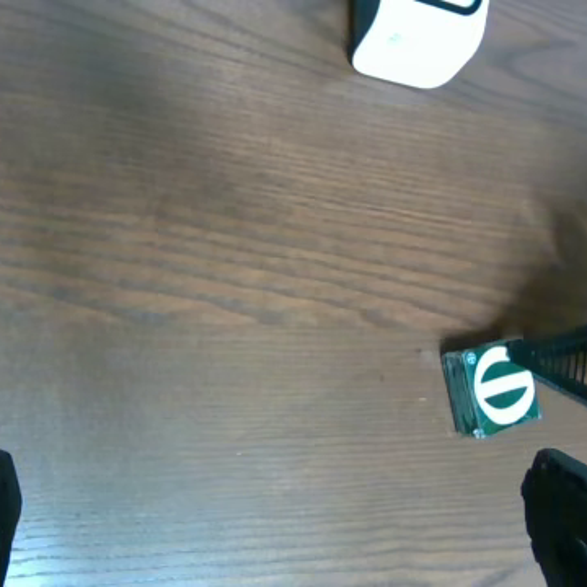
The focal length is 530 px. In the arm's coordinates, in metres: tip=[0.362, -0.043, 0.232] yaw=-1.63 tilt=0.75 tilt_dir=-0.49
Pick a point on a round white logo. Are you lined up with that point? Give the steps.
Round white logo: at (493, 388)
Spot straight below the gripper: (118, 428)
Gap right in the picture ≈ 0.260 m
Gap up in the picture ≈ 0.027 m
Picture right, in the arm's axes = (cos(yaw), sin(yaw)) = (cos(-1.63), sin(-1.63)) = (-0.059, -0.998)
Picture up, in the arm's axes = (-sin(yaw), cos(yaw)) = (0.998, -0.059)
Move = gap right × picture right + gap up × picture up = 0.260 × (-0.059, -0.998) + 0.027 × (0.998, -0.059) = (0.012, -0.261) m
Target = tip + move = (0.362, -0.043) + (0.012, -0.261) = (0.374, -0.304) m
Distance to move = √(0.012² + (-0.261)²) = 0.261 m
Lined up (within 0.02 m)? 0.261 ≥ 0.02, so no
